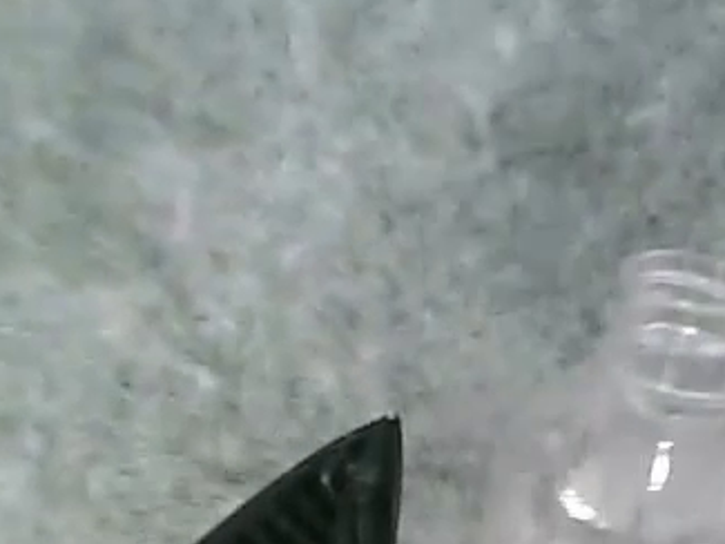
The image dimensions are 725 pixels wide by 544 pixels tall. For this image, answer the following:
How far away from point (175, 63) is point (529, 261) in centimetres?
5.3

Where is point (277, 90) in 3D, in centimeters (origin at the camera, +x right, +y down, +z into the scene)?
(-1.1, -2.4, 13.5)

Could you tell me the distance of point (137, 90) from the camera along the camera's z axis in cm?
13.8

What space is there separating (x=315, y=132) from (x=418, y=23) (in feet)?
0.066

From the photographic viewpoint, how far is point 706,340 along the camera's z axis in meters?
0.139

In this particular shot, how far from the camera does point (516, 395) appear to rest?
0.148 meters

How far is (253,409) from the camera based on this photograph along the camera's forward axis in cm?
15.5

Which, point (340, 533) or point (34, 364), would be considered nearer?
point (340, 533)

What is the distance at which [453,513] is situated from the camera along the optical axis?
6.20 inches

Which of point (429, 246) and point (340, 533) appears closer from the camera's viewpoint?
point (340, 533)

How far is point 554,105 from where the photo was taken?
0.425 feet

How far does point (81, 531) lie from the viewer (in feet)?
0.554

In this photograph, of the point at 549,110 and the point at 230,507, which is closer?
the point at 549,110

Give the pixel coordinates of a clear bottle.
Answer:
(641, 529)

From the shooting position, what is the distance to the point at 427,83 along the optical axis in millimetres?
131

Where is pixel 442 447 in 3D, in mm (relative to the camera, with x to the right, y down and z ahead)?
(12, 27, 153)

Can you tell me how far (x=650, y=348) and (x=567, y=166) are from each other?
3.0cm

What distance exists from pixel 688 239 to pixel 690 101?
0.019 m
